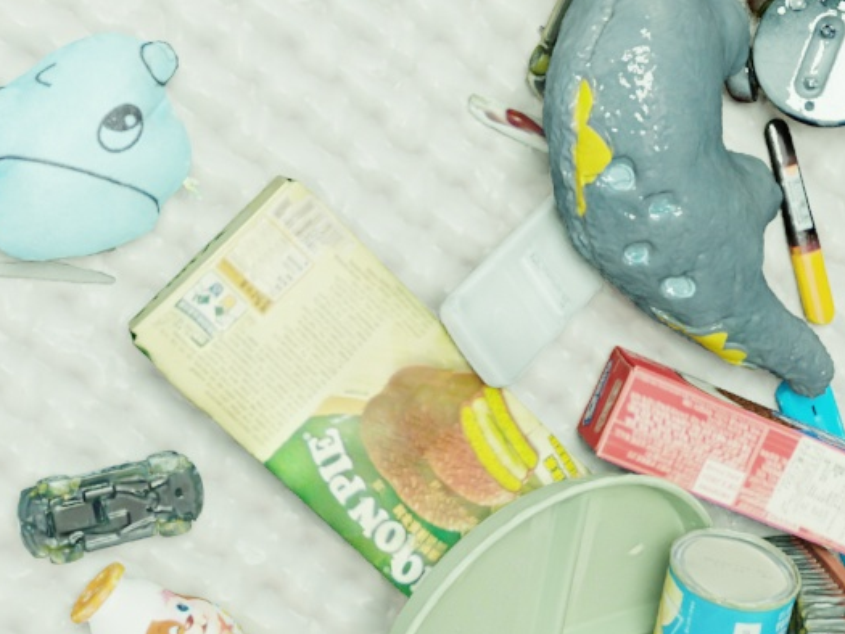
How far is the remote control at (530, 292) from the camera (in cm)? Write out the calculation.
Opposite edges: (461, 354), (572, 246)
True span across the line of sight ≈ 8.2 cm
Span in pixels = sqrt((572 - 461)^2 + (354 - 246)^2) = 155 px
Focal length ≈ 1480 px
Distance from the camera = focal length * true span / span in pixels = 1480 * 8.2 / 155 = 78.3 cm
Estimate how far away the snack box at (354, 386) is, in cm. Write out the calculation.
Opposite edges: (202, 249), (477, 524)
True span across the line of sight ≈ 20.2 cm
Span in pixels = sqrt((477 - 202)^2 + (524 - 249)^2) = 389 px
Distance from the camera = focal length * true span / span in pixels = 1480 * 20.2 / 389 = 76.9 cm
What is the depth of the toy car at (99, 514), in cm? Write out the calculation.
Opposite edges: (19, 529), (203, 487)
True span across the line of sight ≈ 9.5 cm
Span in pixels = sqrt((203 - 19)^2 + (529 - 487)^2) = 189 px
Distance from the camera = focal length * true span / span in pixels = 1480 * 9.5 / 189 = 74.4 cm
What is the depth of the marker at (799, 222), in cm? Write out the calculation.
Opposite edges: (774, 118), (822, 325)
True span across the line of sight ≈ 12.4 cm
Span in pixels = sqrt((822 - 774)^2 + (325 - 118)^2) = 212 px
Distance from the camera = focal length * true span / span in pixels = 1480 * 12.4 / 212 = 86.6 cm
